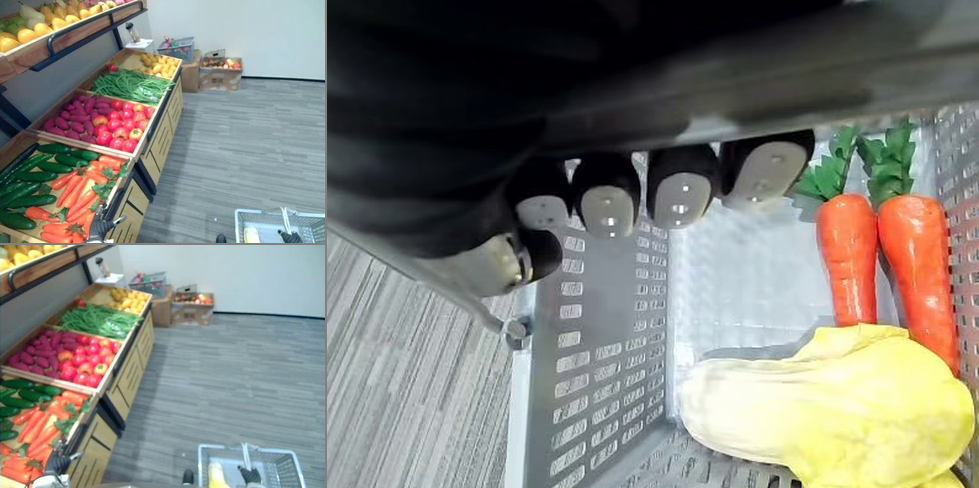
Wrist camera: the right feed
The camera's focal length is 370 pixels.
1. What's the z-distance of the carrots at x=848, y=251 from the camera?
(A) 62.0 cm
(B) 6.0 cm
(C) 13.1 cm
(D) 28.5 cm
(D) 28.5 cm
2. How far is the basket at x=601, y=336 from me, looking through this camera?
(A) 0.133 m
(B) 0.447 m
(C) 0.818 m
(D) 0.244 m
(D) 0.244 m
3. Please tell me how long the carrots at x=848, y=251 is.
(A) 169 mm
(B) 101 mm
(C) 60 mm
(B) 101 mm
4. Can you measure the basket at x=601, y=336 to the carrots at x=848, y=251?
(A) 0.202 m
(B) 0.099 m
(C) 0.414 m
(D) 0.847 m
(A) 0.202 m
